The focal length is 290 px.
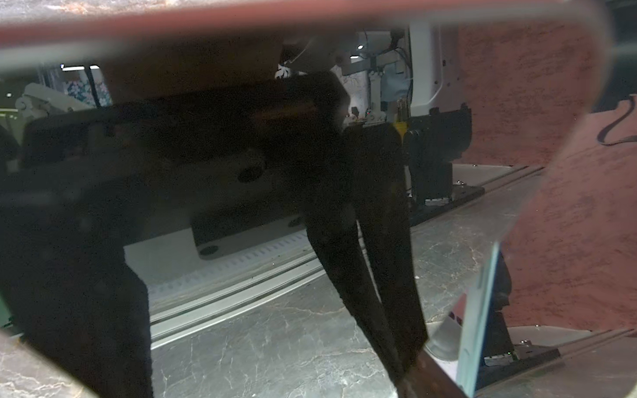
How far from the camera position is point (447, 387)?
0.078 m

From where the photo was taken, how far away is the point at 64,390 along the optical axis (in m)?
0.154

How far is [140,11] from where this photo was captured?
0.718 feet

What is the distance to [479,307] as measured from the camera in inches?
3.68

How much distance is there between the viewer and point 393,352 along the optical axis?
82 millimetres

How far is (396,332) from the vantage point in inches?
2.82

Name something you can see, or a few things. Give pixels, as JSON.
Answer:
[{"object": "glossy black phone", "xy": [273, 195]}]

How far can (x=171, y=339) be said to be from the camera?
9.0cm
